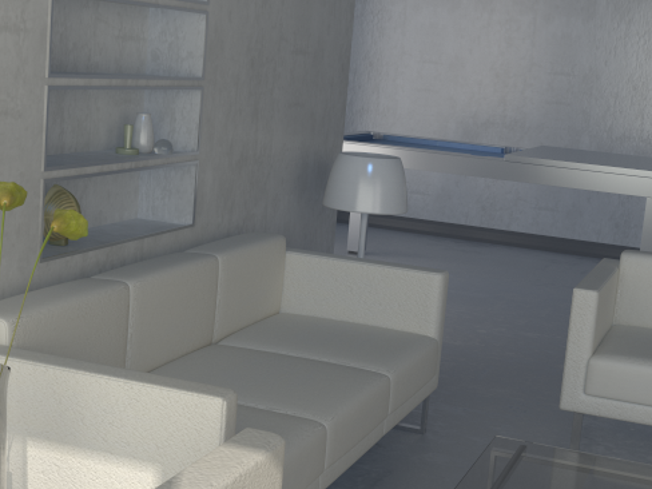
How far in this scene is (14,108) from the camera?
305cm

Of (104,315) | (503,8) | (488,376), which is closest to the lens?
(104,315)

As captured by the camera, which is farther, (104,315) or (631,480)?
(631,480)

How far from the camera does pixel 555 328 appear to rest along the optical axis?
619 cm

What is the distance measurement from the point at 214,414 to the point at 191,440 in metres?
0.08

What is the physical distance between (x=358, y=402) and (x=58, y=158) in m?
1.15

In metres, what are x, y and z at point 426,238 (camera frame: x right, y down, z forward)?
(0.76, -0.05, 8.93)

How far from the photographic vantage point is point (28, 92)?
3.10 m

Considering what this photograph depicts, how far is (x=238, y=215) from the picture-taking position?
4471mm

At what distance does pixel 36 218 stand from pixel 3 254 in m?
0.17

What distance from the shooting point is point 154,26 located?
4071 millimetres

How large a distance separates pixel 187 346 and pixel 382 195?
1288 mm

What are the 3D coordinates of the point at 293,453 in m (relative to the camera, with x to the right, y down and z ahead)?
(-0.08, 0.51, 2.88)

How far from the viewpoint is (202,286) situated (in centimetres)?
369

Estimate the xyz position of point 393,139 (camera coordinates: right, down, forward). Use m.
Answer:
(0.44, -0.68, 7.68)

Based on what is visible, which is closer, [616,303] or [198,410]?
[198,410]

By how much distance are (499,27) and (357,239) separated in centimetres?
207

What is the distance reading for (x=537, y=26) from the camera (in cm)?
864

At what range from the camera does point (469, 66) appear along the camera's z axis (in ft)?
29.0

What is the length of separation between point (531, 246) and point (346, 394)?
5.71 metres

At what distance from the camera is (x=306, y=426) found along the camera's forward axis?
3.04 m

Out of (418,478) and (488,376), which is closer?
(418,478)

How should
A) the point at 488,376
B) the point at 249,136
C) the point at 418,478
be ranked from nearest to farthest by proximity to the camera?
the point at 418,478, the point at 249,136, the point at 488,376
